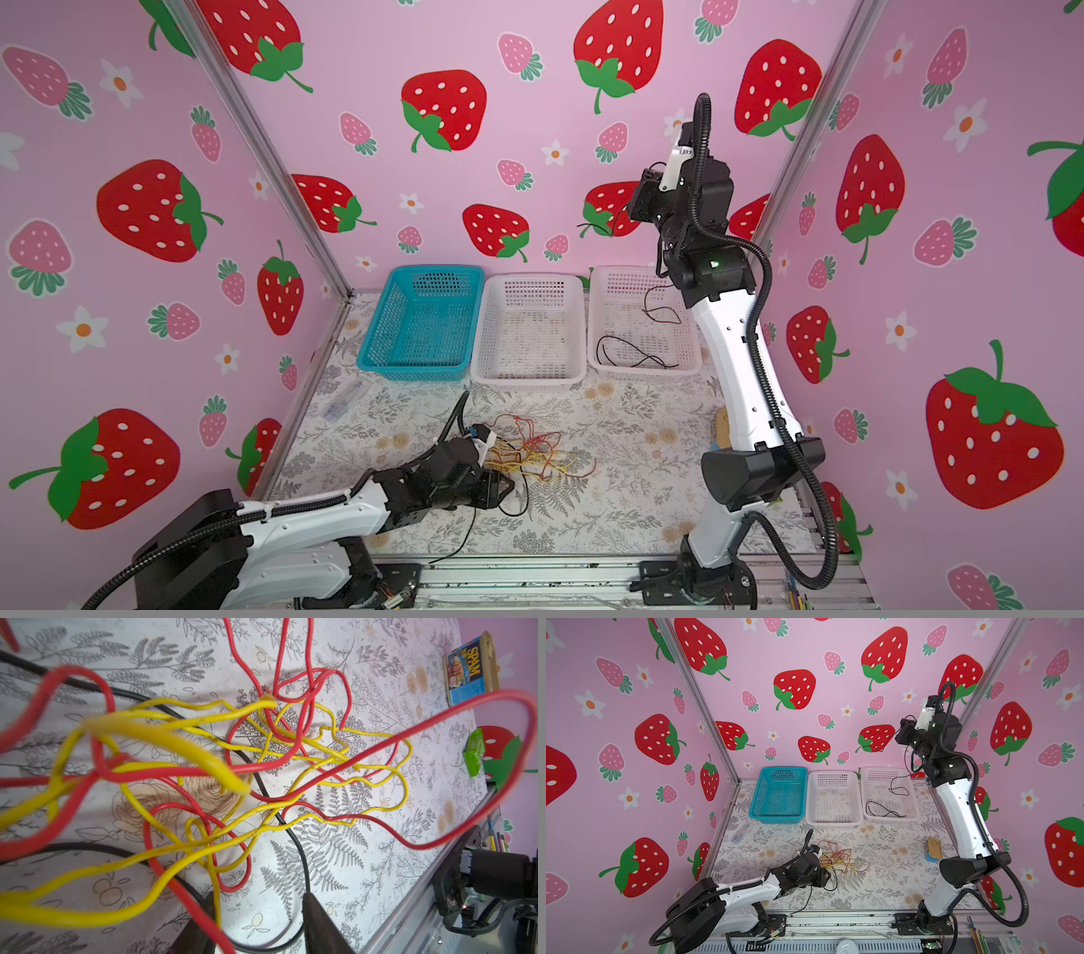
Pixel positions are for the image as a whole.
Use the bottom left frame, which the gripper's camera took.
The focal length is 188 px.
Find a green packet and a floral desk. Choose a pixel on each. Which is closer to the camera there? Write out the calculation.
Green packet: at (474, 752), depth ≈ 35.0 cm
Floral desk: at (379, 879), depth ≈ 20.3 cm
Depths: 20.3 < 35.0
Answer: floral desk
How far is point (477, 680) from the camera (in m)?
0.303
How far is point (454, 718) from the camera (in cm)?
34.8
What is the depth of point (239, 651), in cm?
13.5
